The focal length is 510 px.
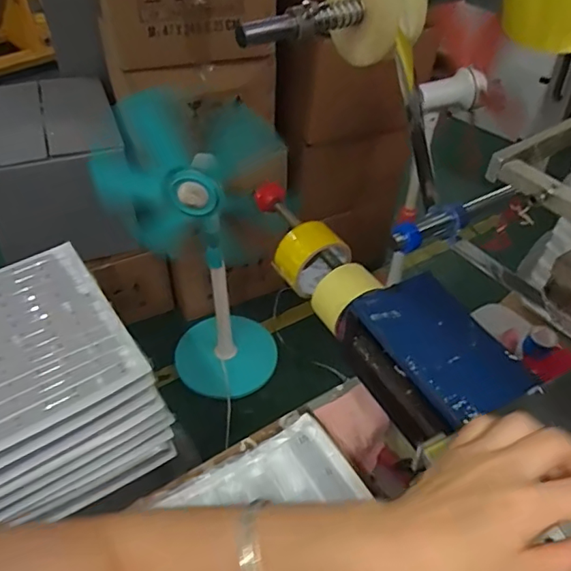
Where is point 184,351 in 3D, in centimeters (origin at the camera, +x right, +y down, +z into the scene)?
(-27.8, 17.9, 137.6)

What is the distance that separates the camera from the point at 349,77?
114.3 cm

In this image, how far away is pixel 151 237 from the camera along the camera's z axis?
3.549ft

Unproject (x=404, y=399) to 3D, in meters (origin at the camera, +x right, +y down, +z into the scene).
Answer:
(0.114, 0.109, 0.502)

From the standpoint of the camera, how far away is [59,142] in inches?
47.77

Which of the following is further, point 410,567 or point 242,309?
point 242,309

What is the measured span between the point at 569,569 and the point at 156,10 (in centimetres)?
105.0

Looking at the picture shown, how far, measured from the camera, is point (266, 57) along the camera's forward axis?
1.077 m

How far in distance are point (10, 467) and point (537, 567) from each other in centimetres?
61.8

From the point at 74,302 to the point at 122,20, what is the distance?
62.6 cm

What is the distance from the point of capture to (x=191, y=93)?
3.645ft

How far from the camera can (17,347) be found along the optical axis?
71.7 cm

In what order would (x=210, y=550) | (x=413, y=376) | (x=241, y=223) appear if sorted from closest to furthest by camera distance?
(x=210, y=550) → (x=413, y=376) → (x=241, y=223)

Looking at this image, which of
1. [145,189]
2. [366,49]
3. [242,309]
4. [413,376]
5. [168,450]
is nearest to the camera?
[366,49]

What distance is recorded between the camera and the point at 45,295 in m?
0.791

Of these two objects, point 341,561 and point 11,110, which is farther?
point 11,110

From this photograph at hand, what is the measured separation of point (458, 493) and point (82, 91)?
1.434 m

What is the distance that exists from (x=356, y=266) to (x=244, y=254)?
800mm

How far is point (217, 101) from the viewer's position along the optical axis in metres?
1.133

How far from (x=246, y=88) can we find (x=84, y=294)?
609 mm

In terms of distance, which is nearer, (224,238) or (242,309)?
(224,238)

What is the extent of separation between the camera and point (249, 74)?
1.101m

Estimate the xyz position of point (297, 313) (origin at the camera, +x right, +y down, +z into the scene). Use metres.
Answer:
(0.032, 0.081, 1.519)
